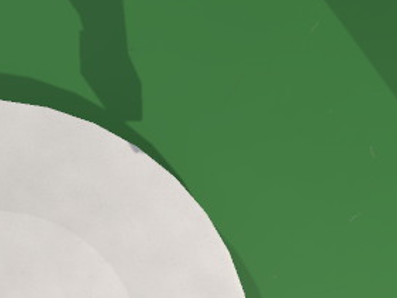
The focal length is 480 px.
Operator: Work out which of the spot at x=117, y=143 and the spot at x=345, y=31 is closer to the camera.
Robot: spot at x=117, y=143
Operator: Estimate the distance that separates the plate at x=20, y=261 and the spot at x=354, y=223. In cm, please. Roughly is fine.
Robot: 16
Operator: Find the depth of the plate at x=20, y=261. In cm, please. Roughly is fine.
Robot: 22
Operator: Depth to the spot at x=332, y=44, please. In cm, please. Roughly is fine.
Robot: 24
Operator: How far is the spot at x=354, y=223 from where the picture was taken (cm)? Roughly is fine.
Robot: 25
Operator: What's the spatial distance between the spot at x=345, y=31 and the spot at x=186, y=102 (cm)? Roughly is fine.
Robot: 8
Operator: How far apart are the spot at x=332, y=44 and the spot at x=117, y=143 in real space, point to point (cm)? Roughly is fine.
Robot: 11
